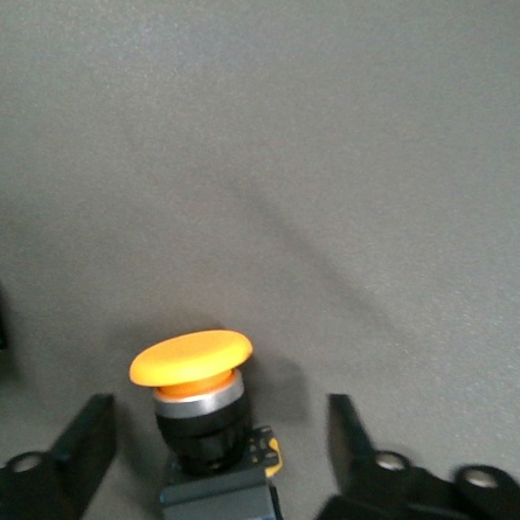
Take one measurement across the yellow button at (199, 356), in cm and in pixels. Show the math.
Physical size ≈ 3.8 cm
Edge pixels: (130, 371), (251, 345)
Size in the image = √((251 - 130)² + (371 - 345)²) = 124 px
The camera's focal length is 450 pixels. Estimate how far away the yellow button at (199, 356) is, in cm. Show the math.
Depth = focal length × physical size / size in the image = 450 × 3.8 / 124 = 13.8 cm
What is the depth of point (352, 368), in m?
0.17
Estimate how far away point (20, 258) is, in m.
0.16
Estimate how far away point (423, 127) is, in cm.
17.0
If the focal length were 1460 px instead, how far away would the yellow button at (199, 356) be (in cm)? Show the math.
Depth = focal length × physical size / size in the image = 1460 × 3.8 / 124 = 44.7 cm
